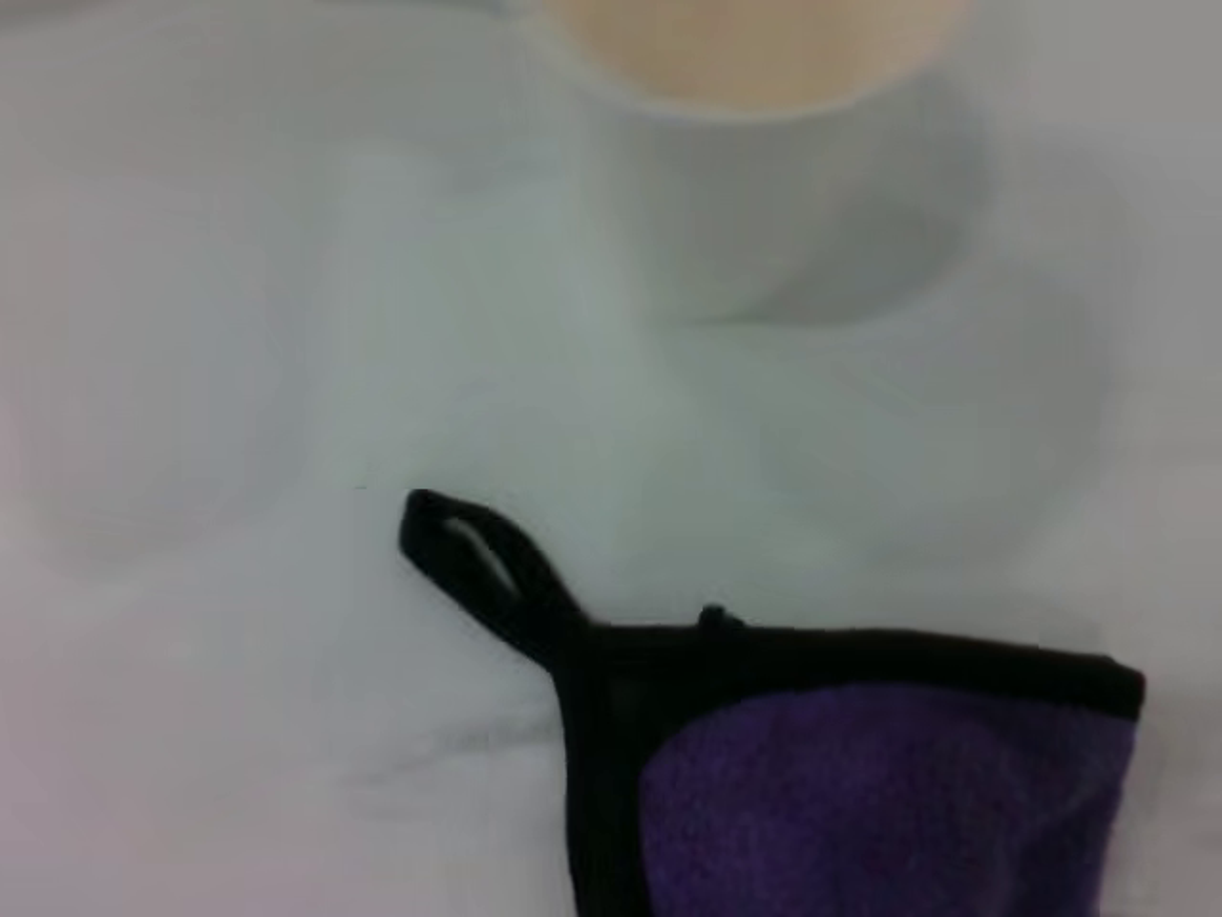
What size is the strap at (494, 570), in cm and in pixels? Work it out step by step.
Actual size ≈ 5.7 cm
Opposite edges: (407, 500), (578, 639)
Size in the image = √((578 - 407)² + (639 - 500)²) = 220 px
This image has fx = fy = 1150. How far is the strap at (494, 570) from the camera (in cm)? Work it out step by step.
Distance from the camera = focal length × actual size / size in the image = 1150 × 5.7 / 220 = 29.8 cm
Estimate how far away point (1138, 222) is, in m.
0.28
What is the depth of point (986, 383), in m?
0.28
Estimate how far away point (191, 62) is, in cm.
32.5
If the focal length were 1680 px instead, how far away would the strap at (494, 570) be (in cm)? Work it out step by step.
Distance from the camera = focal length × actual size / size in the image = 1680 × 5.7 / 220 = 43.5 cm
